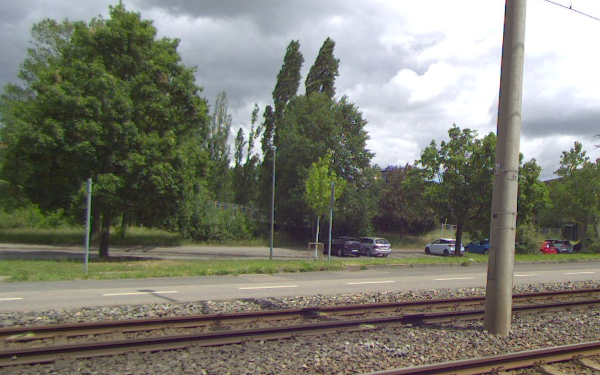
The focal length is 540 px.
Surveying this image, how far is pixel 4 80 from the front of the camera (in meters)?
38.9

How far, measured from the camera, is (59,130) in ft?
76.3

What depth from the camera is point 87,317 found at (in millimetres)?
8115

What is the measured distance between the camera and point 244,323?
798 cm

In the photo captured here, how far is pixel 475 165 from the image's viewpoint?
3323 centimetres

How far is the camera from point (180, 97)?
27.2 metres

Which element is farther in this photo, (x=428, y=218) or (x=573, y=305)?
(x=428, y=218)

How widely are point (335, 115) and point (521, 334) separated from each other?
40.5m

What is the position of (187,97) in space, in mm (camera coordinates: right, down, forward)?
(-5120, -3977, 26869)

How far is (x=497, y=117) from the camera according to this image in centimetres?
709

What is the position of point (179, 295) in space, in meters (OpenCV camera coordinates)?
(-2.32, 2.05, 10.99)

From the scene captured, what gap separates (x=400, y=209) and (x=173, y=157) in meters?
29.9

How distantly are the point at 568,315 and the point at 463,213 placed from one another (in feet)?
82.4

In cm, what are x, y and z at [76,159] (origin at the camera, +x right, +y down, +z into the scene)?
(-1054, -124, 2815)

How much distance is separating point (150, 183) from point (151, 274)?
10.6 meters

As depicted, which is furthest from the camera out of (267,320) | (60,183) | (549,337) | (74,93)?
(60,183)

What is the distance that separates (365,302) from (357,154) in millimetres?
37334

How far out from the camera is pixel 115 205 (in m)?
24.3

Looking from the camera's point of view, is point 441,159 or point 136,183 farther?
point 441,159

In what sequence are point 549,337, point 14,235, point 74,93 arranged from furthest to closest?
point 14,235
point 74,93
point 549,337

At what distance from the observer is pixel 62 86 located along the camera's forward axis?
2434 centimetres

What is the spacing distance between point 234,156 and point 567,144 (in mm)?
40462

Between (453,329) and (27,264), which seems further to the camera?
(27,264)
